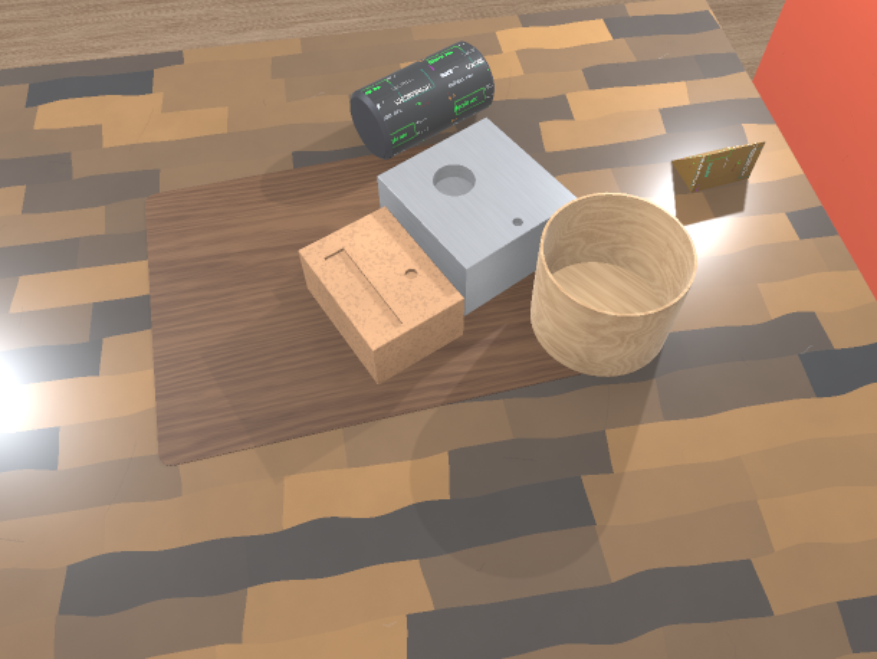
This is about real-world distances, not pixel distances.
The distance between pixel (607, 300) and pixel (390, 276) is 7 inches.
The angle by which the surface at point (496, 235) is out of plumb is 90 degrees.
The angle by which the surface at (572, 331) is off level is 90 degrees.
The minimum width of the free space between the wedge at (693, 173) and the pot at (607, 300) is 4 inches.
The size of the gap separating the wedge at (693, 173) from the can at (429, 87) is 7 inches.
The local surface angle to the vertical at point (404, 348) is 0 degrees.
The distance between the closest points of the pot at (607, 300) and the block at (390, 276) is 2 inches.
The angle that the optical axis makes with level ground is 58 degrees.
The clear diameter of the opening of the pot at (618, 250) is 4 inches.
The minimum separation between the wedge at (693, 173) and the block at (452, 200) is 5 inches.
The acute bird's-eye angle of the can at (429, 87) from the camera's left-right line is 36 degrees.
